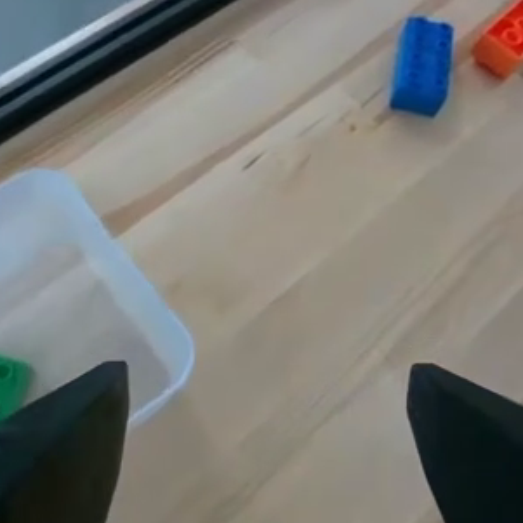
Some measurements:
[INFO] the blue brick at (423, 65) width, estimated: 4 cm
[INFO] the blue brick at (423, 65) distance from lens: 36 cm
